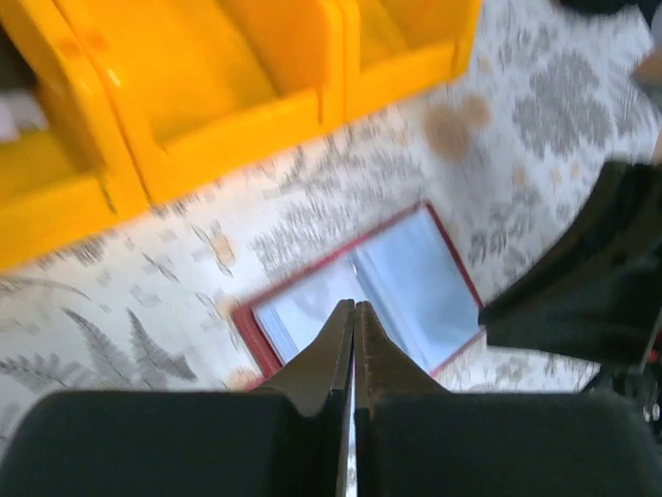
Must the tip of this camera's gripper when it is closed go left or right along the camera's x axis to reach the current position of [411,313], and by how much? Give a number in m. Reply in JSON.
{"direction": "right", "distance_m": 0.044}

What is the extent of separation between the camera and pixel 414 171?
32.4 cm

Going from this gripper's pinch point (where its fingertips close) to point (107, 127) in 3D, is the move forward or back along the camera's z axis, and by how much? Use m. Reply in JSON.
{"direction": "forward", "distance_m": 0.036}

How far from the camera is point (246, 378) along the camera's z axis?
25.0 cm

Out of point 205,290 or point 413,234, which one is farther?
point 413,234

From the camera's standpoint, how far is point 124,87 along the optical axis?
0.182 metres

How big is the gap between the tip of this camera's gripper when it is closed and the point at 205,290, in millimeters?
129

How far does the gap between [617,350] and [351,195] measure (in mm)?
183

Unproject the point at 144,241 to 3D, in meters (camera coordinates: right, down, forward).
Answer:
(-0.099, -0.004, 0.245)

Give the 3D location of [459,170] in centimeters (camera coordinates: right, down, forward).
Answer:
(10.1, -6.1, 34.2)

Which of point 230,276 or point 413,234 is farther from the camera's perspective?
point 413,234

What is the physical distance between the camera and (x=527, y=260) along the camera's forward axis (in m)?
0.350

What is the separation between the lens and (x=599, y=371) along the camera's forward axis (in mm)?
358

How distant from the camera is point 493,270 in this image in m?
0.334

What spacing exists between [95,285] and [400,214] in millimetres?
191

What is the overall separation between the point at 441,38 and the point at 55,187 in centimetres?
26.1

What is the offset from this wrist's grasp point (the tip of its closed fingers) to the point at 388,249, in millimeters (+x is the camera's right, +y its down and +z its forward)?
(29, -20, 139)

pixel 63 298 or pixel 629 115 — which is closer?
pixel 63 298

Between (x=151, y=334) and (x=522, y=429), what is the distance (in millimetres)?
234

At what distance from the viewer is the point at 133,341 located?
0.765 feet

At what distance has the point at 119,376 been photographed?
22.7cm

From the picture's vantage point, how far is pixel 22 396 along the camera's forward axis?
21.1 centimetres

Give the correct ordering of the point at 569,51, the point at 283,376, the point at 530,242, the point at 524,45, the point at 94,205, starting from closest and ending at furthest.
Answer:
the point at 283,376, the point at 94,205, the point at 530,242, the point at 524,45, the point at 569,51

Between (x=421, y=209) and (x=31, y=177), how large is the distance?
0.730 feet

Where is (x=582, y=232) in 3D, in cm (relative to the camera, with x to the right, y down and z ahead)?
(14.0, -0.9, 23.7)

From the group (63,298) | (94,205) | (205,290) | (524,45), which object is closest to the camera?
(94,205)

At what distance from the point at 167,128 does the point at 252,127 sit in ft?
0.184
